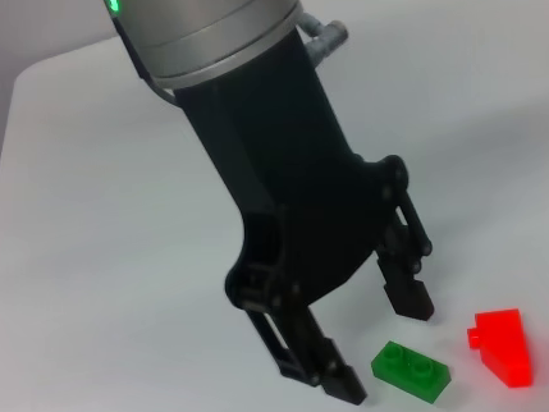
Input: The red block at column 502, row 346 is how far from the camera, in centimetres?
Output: 32.7 cm
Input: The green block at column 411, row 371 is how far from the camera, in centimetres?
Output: 33.5 cm
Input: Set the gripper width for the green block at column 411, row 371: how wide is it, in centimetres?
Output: 1.7 cm
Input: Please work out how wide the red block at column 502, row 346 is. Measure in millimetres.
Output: 20 mm
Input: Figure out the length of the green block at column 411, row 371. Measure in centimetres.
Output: 3.2 cm
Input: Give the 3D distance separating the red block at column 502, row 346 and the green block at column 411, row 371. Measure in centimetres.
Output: 4.0 cm
